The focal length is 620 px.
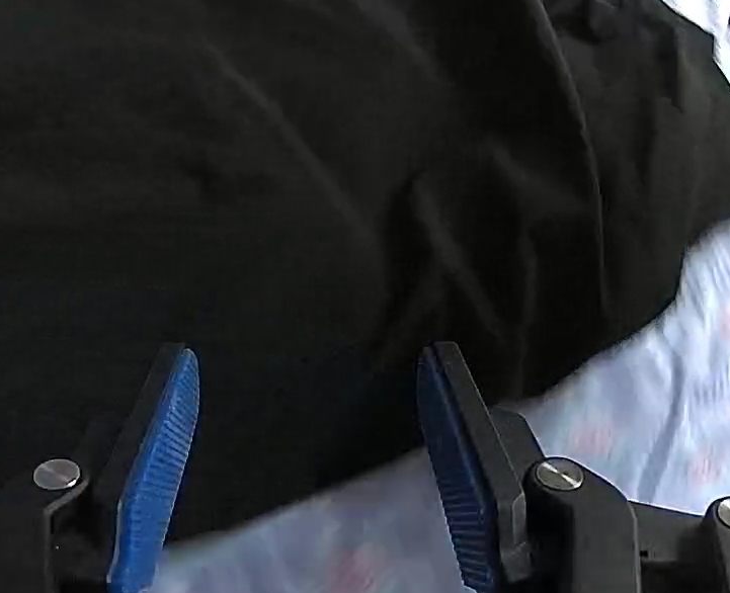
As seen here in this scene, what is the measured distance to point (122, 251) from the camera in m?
0.187

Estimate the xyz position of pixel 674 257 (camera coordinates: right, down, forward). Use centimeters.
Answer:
(12.8, -1.2, 23.4)

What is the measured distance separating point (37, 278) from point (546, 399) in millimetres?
187

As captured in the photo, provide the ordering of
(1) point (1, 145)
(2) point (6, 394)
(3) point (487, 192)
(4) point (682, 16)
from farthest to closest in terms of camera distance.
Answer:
(4) point (682, 16) > (3) point (487, 192) > (1) point (1, 145) > (2) point (6, 394)

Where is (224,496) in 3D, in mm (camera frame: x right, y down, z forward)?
(-42, 63, 183)

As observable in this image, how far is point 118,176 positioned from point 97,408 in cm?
8.0

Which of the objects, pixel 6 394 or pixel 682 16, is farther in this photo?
pixel 682 16

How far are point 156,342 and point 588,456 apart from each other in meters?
0.165

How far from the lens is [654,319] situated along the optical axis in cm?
22.3

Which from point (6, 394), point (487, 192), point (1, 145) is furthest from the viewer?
point (487, 192)

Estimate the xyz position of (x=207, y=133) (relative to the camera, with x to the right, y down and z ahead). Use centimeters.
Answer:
(-5.7, -5.9, 21.4)

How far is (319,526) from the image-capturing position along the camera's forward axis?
0.194m

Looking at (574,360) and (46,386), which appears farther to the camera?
(574,360)

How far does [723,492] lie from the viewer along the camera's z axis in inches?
9.34

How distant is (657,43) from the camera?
0.299m

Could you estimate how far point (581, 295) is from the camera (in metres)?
0.217

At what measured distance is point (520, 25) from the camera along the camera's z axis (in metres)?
0.266

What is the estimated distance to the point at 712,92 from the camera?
0.970 feet

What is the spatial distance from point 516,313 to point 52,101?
18.4cm

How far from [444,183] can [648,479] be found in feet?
0.488

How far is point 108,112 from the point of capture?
0.675ft

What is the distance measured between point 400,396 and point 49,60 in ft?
0.597

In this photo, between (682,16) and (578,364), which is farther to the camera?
(682,16)
